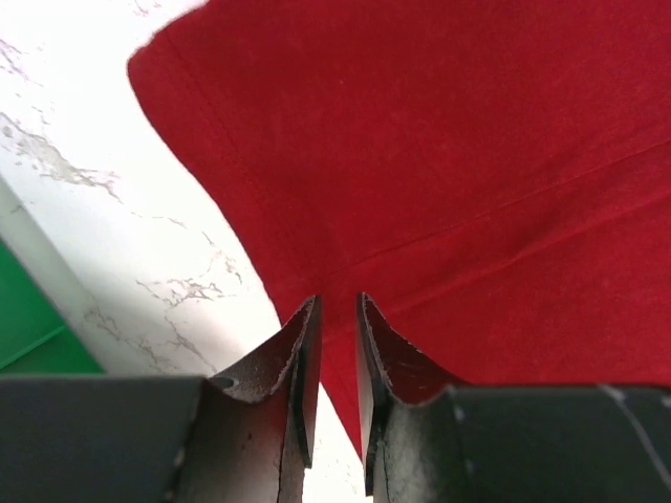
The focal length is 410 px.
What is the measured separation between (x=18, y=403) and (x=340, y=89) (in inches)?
5.59

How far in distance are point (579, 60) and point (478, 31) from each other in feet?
0.113

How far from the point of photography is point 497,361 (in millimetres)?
176

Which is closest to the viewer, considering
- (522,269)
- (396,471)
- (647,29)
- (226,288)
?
(396,471)

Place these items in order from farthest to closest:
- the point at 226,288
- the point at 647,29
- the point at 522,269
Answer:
the point at 226,288 → the point at 522,269 → the point at 647,29

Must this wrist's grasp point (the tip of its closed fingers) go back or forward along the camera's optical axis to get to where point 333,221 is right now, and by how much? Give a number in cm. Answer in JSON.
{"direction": "forward", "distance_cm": 1.9}

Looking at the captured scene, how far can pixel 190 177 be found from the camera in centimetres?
17.4

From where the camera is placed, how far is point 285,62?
0.152m

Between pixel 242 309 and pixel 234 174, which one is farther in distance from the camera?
pixel 242 309

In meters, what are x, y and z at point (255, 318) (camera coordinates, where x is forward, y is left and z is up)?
(0.191, 0.040, -0.030)

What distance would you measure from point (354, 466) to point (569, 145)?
0.584 ft

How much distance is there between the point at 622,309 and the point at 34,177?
25.8 centimetres

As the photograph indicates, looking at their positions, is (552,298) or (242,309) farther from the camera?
(242,309)

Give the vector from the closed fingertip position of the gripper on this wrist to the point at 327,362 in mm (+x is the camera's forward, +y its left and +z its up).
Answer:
(40, 5, -32)

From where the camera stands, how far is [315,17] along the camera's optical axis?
0.146 m

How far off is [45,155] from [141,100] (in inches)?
2.23

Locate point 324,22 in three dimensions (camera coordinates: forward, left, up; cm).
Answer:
(14.6, 0.6, 8.3)

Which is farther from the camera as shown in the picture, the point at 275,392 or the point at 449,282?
the point at 449,282

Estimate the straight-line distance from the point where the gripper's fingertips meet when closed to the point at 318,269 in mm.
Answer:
30

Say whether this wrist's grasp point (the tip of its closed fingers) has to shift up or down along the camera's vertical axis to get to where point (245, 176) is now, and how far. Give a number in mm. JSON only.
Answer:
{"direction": "up", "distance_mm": 50}

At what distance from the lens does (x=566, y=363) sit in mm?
169

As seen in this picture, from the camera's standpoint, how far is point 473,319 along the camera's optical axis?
6.77 inches

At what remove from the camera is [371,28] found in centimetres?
14.4

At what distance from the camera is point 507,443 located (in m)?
0.031

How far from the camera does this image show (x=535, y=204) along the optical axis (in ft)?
0.504

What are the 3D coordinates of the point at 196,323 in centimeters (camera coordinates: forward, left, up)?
(19.8, 7.0, -3.4)
